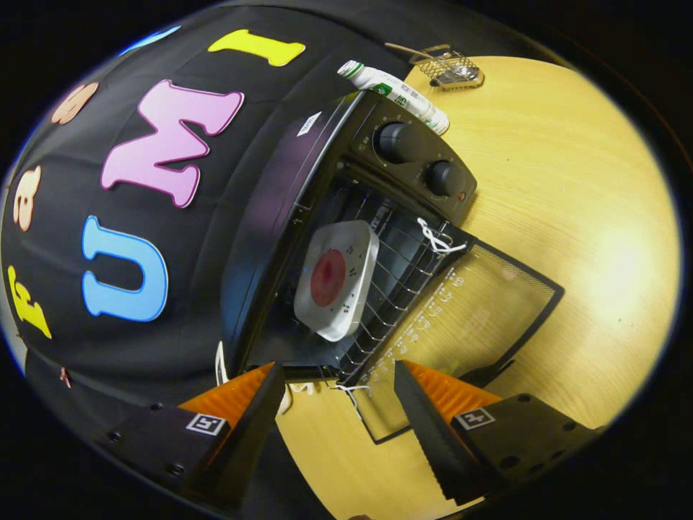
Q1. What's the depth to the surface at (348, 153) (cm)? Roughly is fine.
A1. around 15 centimetres

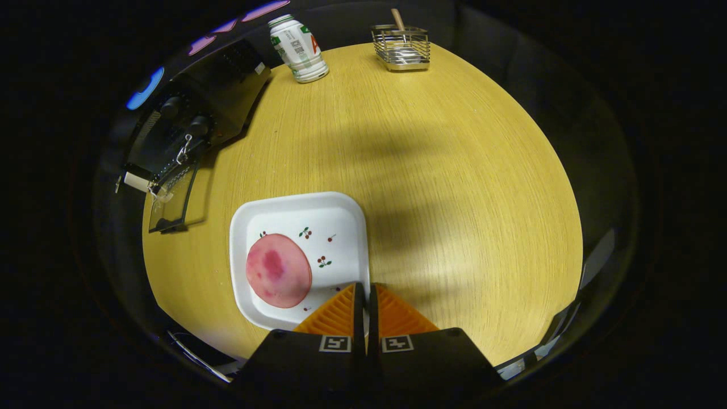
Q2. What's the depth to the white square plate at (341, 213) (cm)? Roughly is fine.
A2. around 17 centimetres

